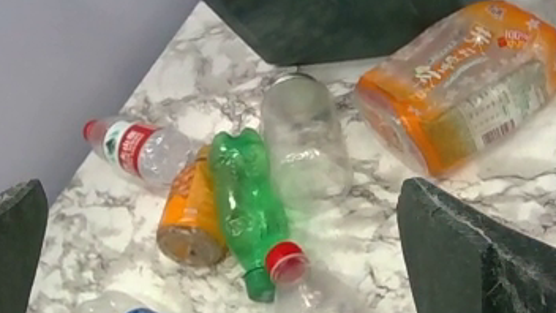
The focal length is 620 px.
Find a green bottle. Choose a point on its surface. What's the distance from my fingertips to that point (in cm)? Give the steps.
Where the fingertips would meet: at (219, 195), depth ≈ 14.9 cm
Green bottle: at (250, 211), depth ≈ 52.6 cm
Forward = object depth − fingertip depth = 52.6 − 14.9 = 37.7 cm
Right of the fingertips ≈ 1.2 cm
Down from the fingertips ≈ 6.3 cm
Total distance = √(forward² + right² + down²) = √(37.7² + 1.2² + 6.3²) = 38.2 cm
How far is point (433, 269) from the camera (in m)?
0.120
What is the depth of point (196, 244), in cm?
56.3
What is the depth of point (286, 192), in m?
0.540
